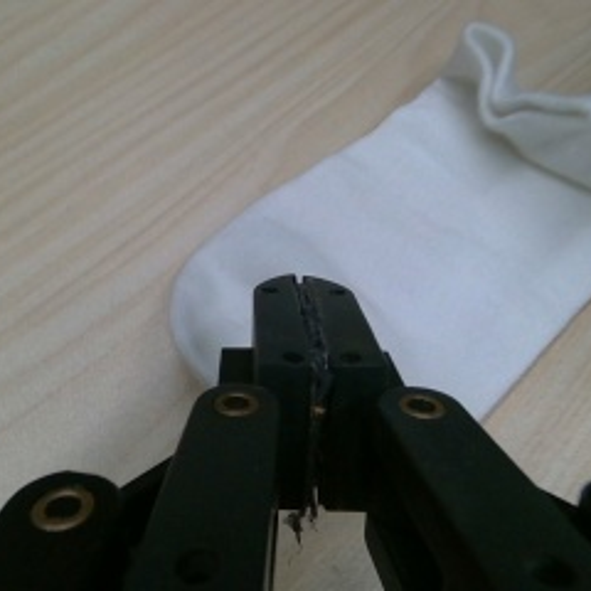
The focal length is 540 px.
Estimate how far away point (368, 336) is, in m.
0.086
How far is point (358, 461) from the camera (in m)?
0.079
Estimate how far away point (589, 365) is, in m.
0.140
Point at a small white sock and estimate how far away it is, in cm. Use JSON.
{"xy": [481, 213], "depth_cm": 16.1}
